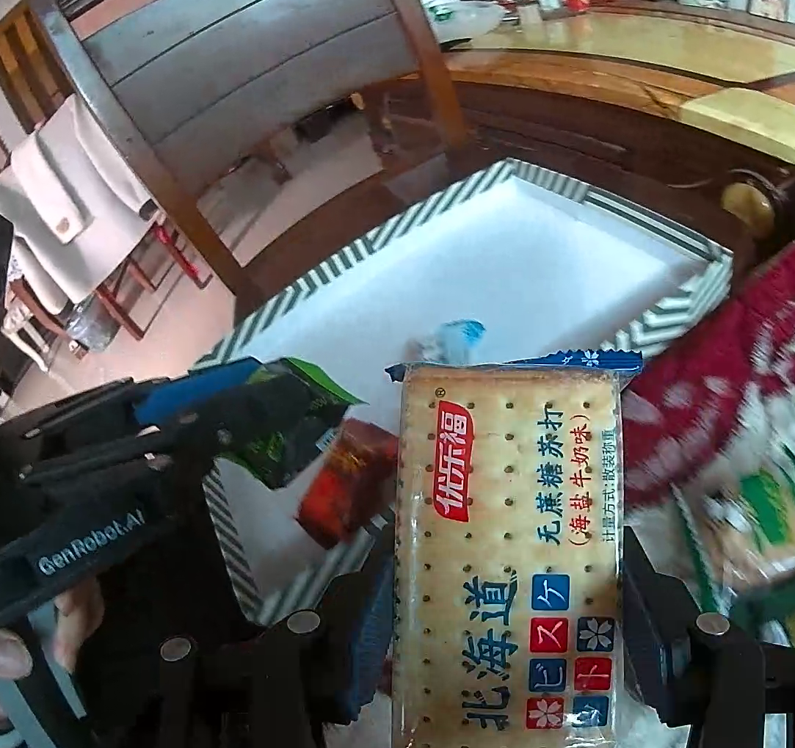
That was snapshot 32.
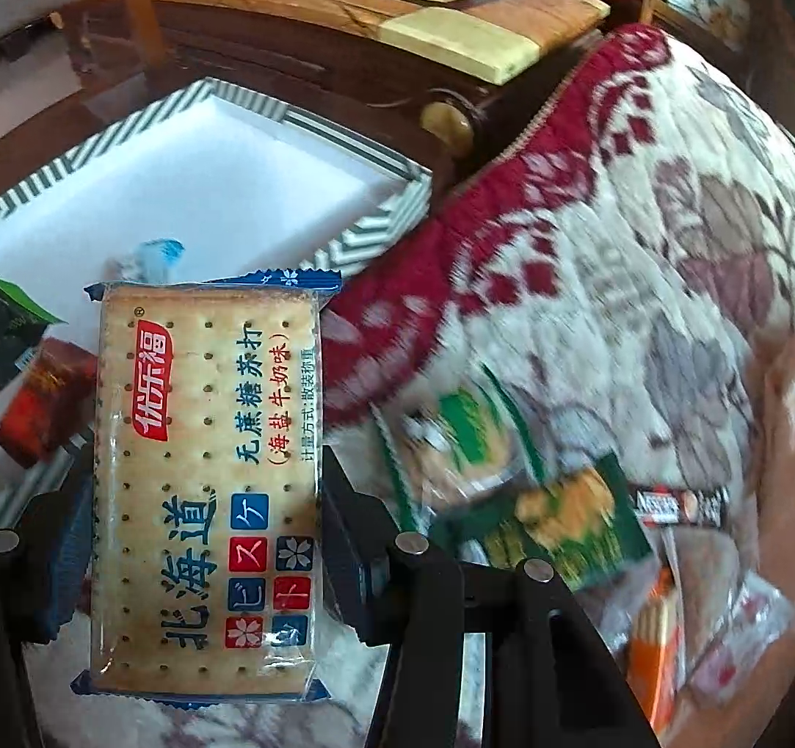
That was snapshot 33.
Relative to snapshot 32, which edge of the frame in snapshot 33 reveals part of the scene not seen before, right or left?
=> right
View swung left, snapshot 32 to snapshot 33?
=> no
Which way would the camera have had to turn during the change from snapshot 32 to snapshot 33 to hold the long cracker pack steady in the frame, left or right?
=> left
